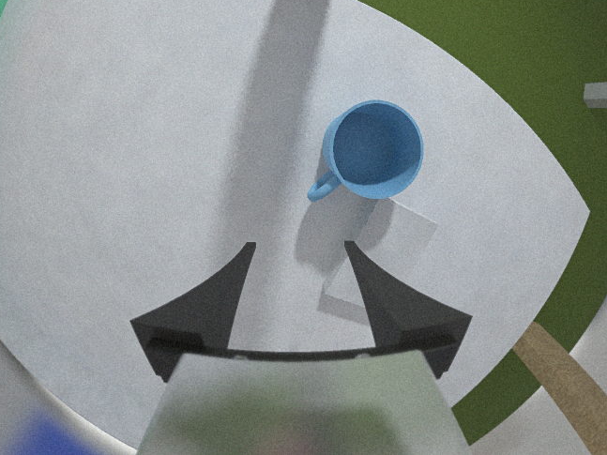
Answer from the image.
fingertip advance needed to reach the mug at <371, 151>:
137 millimeters
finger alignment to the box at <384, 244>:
Right: 100 millimeters / down: 50 millimeters
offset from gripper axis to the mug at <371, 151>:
Right: 85 millimeters / up: 57 millimeters
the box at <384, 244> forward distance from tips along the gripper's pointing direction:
110 millimeters
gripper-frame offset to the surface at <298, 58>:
Left: 1 millimeter / up: 168 millimeters / forward: 143 millimeters
